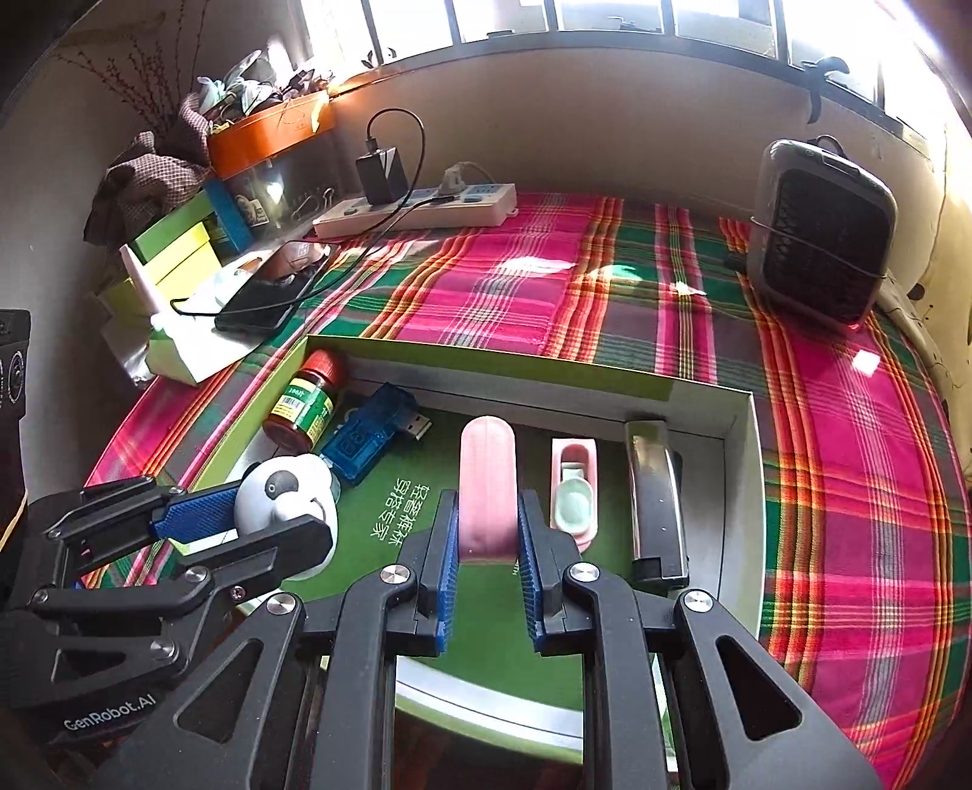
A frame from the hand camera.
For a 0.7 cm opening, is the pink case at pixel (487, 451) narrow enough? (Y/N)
N
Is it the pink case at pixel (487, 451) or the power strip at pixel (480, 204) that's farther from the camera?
the power strip
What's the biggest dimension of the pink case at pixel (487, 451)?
~4.7 cm
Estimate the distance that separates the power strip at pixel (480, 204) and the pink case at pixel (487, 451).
~30.3 cm
